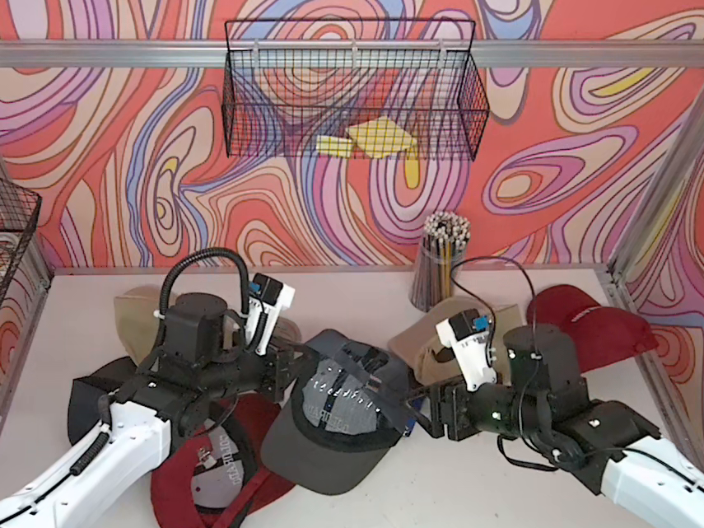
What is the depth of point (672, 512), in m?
0.502
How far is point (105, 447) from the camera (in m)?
0.537
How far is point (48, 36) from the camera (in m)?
0.907
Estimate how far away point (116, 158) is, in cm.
107.5
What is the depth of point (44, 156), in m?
1.063
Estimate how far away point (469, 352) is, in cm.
71.8
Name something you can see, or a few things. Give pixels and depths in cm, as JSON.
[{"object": "pencil cup with pencils", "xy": [441, 252], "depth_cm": 104.6}, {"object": "yellow sticky notes", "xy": [377, 136], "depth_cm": 92.3}]
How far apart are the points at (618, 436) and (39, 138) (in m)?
0.985
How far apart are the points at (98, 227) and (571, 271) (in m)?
0.966
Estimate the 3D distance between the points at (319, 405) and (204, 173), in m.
0.484
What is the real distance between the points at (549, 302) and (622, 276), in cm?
21.2
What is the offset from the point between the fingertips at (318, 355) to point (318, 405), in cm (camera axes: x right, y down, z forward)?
0.3, 8.3, 12.5
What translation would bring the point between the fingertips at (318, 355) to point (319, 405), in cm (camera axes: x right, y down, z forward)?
0.4, 8.3, 12.5
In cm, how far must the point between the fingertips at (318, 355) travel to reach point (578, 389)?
32.4
